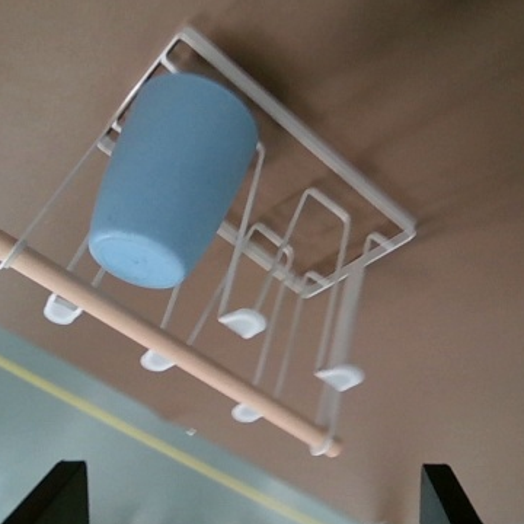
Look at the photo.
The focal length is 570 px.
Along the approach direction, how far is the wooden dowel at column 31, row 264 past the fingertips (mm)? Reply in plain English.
For the fingertips to be even with the wooden dowel at column 31, row 264, the arm must advance 134 millimeters.
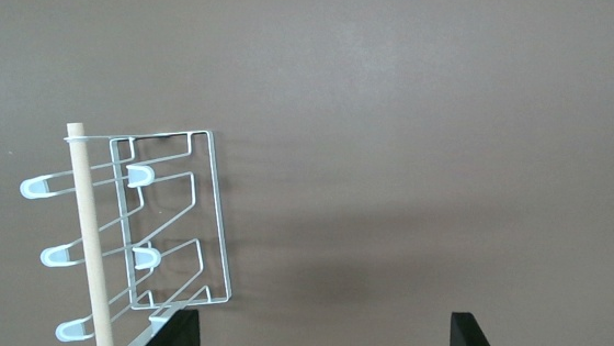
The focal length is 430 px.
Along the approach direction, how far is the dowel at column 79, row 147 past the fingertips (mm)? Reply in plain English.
For the fingertips to be even with the dowel at column 79, row 147, the arm must advance 225 millimeters.
